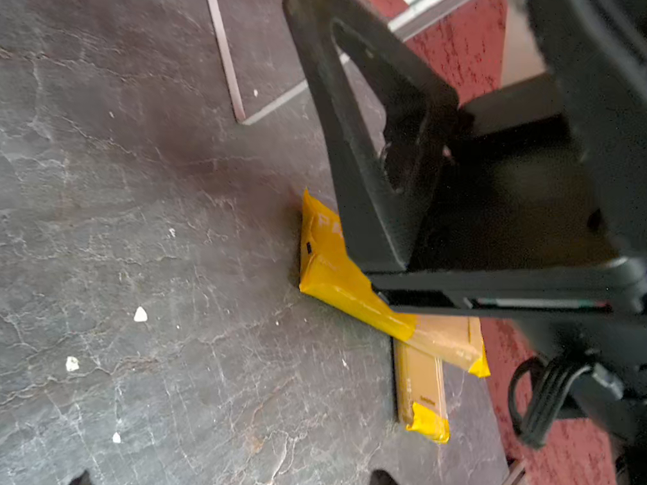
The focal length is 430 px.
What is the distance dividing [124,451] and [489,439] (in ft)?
1.87

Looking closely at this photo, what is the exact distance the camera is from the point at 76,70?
241 millimetres

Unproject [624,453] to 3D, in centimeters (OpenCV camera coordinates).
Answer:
(11.0, 7.5, 19.0)

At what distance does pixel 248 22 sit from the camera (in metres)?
0.42

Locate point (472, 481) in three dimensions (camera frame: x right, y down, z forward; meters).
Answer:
(0.172, 0.271, 0.570)

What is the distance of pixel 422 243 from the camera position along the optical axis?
14.1 centimetres

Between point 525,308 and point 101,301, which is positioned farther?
point 101,301

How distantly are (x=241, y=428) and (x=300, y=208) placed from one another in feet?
0.65

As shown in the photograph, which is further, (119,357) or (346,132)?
(119,357)

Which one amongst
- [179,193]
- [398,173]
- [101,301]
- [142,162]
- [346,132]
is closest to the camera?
[346,132]

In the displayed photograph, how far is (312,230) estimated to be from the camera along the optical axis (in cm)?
38.1

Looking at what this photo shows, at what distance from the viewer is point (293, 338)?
352 millimetres

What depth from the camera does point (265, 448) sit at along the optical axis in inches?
11.53

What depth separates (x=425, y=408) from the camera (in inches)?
18.30

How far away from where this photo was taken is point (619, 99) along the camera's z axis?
0.285ft

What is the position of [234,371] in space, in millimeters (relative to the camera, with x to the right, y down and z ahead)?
(-62, 82, 288)

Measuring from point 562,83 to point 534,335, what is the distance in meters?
0.08

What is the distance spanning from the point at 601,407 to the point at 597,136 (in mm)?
110

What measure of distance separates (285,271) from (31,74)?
229 millimetres

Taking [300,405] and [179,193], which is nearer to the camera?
[179,193]

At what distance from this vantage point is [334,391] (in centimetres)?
37.9

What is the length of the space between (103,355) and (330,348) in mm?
220

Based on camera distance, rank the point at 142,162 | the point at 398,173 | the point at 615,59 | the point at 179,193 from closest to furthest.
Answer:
the point at 615,59 → the point at 398,173 → the point at 142,162 → the point at 179,193
